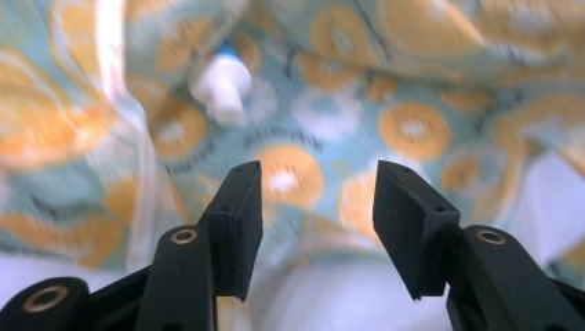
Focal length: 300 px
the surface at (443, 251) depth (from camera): 0.07 metres
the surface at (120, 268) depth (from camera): 0.14 metres
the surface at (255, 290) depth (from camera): 0.15 metres
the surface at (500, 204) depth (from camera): 0.18 metres
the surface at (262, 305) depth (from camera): 0.15 metres
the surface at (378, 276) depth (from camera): 0.16 metres
